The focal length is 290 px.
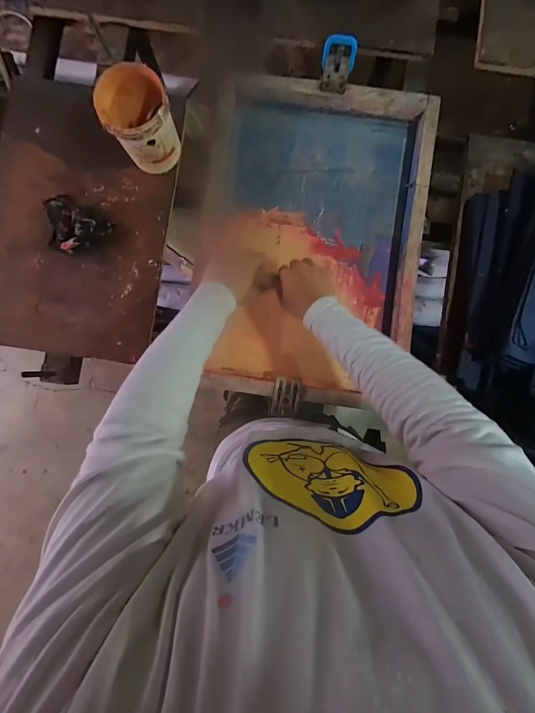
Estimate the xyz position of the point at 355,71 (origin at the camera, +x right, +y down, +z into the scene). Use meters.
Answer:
(0.378, -1.216, 1.220)

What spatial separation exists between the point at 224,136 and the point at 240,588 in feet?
2.508

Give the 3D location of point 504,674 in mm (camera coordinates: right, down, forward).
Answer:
(121, 163, 147)

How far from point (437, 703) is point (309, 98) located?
0.864m

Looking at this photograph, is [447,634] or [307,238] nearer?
[447,634]

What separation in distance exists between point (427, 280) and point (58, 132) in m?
1.336

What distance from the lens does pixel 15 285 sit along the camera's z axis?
0.617m

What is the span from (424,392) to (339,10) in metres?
0.890

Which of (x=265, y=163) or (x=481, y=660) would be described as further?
(x=265, y=163)

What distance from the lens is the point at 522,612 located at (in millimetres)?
172

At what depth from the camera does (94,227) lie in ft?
1.992

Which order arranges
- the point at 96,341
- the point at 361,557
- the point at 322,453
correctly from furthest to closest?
the point at 96,341, the point at 322,453, the point at 361,557

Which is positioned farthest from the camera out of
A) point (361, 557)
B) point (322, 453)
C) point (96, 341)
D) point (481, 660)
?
point (96, 341)

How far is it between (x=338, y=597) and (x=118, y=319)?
620 mm

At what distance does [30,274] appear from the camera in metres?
0.621

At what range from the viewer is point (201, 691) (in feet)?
0.471

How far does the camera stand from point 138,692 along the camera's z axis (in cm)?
14.3

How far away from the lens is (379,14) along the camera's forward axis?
0.648 meters

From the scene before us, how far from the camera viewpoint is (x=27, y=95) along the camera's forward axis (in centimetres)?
61.6

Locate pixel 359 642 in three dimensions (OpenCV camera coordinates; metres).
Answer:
(0.051, 0.158, 0.158)

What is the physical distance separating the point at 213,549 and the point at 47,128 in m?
0.913

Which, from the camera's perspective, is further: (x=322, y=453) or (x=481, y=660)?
(x=322, y=453)

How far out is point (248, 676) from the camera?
0.147 metres
